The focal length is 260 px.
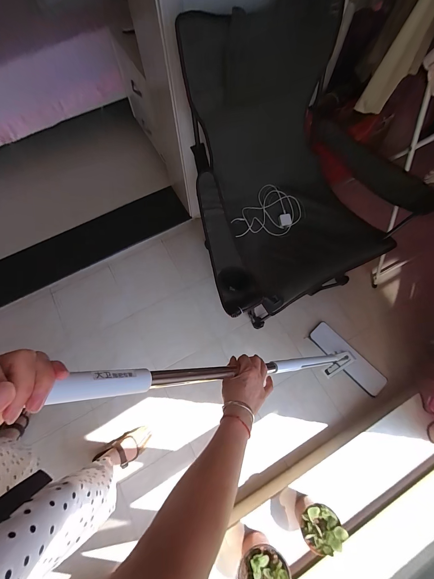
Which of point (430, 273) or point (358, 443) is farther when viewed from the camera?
point (430, 273)

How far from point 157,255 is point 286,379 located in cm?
85.0

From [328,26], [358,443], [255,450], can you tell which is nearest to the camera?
[328,26]

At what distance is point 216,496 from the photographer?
28.0 centimetres

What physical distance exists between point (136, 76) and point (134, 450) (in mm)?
1603

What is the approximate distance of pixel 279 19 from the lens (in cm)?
69.2

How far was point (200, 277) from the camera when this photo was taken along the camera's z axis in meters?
1.266

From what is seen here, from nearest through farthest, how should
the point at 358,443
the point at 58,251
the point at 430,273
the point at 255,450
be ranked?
the point at 358,443, the point at 255,450, the point at 430,273, the point at 58,251

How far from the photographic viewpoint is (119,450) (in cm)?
97.7

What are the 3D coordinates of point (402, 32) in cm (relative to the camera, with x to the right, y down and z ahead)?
(53.4, -74.0, 74.6)

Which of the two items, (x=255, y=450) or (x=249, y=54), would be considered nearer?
(x=249, y=54)

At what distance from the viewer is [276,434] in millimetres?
1052

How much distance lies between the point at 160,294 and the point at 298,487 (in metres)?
0.939

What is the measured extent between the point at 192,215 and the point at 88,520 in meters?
1.242

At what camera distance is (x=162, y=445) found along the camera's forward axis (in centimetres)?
103.9

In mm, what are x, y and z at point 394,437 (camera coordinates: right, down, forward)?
(638, 532, 932)

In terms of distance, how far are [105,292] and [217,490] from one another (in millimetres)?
1151

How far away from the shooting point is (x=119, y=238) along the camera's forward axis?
4.647ft

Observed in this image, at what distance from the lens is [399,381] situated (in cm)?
106.8

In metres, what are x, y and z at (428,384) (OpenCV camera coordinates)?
(0.792, 0.354, 0.968)

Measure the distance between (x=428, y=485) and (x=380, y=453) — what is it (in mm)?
186

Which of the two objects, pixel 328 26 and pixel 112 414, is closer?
pixel 328 26

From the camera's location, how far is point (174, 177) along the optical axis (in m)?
1.576
